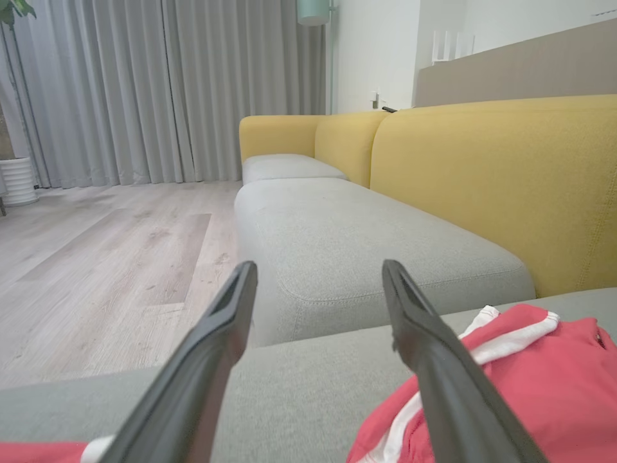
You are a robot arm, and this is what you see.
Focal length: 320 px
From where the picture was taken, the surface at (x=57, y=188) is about 311.9 centimetres away.
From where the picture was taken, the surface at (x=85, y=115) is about 301.1 centimetres away.
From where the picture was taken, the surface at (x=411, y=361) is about 7.7 centimetres away.
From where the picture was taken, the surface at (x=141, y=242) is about 168.7 centimetres away.
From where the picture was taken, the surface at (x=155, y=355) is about 85.8 centimetres away.
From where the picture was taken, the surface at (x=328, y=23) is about 313.4 centimetres away.
